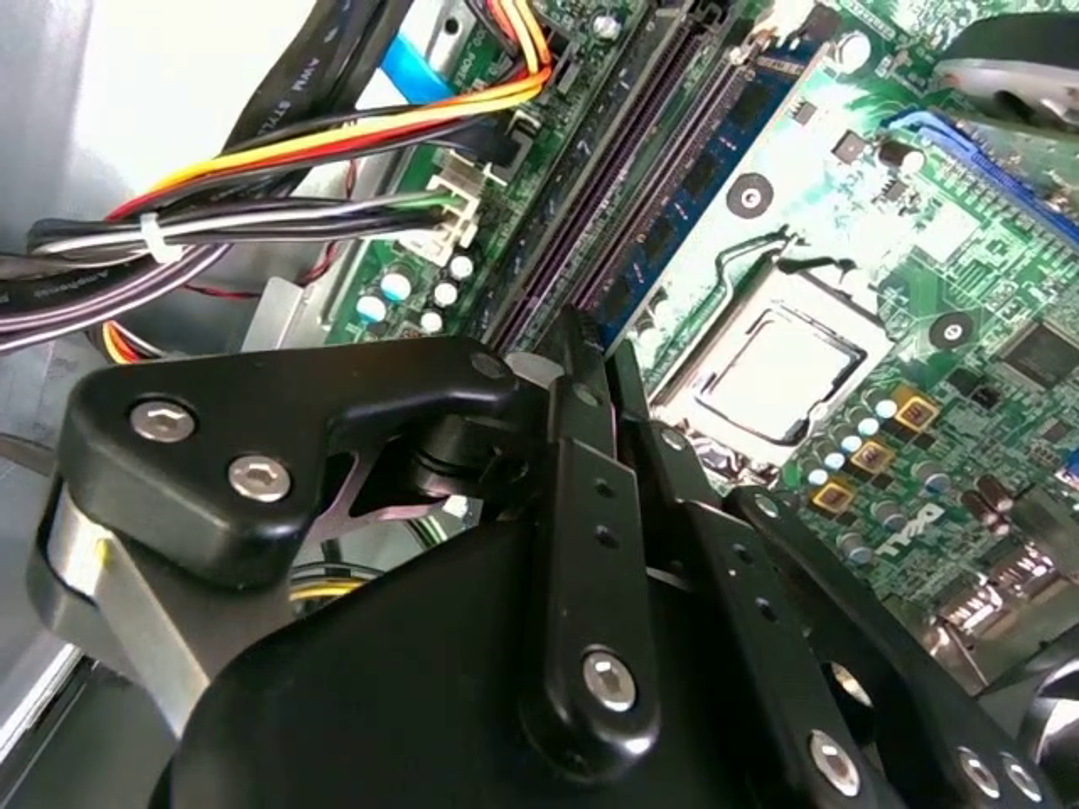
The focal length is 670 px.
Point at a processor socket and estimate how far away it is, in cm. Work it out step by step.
Position in the image: (778, 363)
Edges: (717, 441), (837, 293)
Size in pixels = sqrt((837 - 717)**2 + (441 - 293)**2) = 191 px
Actual size ~ 5.4 cm
Distance from the camera = focal length * actual size / size in pixels = 670 * 5.4 / 191 = 18.9 cm
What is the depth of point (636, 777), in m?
0.063
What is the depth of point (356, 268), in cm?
18.8
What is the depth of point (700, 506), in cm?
10.4
